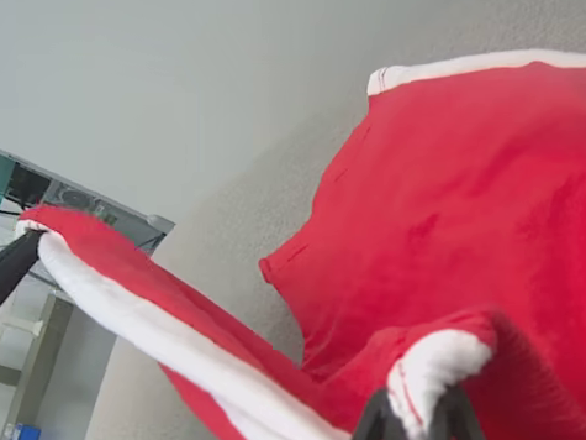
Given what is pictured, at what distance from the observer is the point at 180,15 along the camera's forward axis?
2.729 feet

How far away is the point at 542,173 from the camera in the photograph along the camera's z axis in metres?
0.22

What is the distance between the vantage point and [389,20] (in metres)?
0.72

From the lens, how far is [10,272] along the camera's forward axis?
302 mm

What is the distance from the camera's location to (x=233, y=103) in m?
0.93

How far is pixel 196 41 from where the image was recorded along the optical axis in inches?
33.89

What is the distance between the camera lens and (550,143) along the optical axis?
225 millimetres

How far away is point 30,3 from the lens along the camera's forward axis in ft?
2.89
